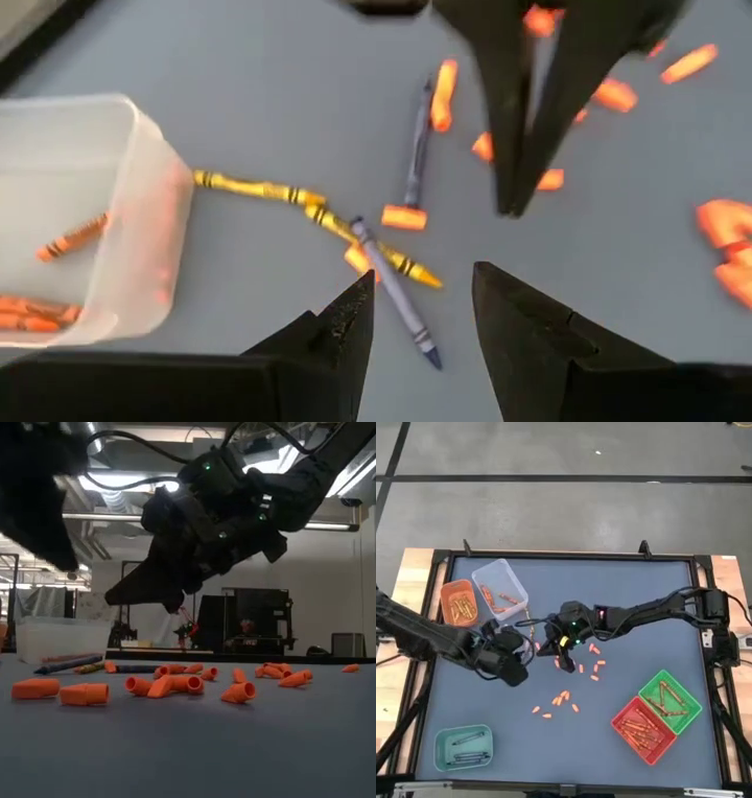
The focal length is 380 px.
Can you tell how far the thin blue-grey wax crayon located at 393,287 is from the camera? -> ~21.5 cm.
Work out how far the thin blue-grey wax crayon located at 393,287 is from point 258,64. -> ~19.5 cm.
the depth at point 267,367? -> ~3.4 cm.
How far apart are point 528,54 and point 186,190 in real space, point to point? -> ~21.3 cm.
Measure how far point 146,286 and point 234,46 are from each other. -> ~19.0 cm.
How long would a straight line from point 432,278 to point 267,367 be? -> ~18.5 cm.
